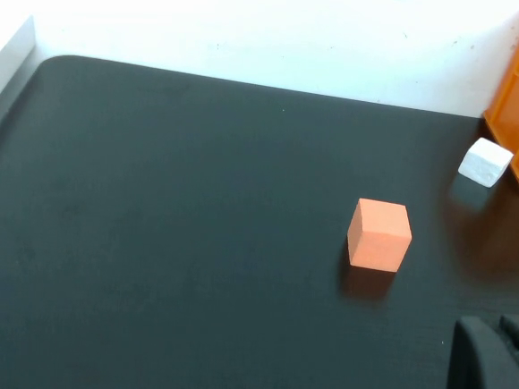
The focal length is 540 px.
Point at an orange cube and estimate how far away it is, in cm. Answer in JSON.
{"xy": [378, 232], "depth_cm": 38.3}
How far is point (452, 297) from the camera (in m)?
0.400
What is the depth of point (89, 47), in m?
0.589
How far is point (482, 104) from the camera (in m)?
0.631
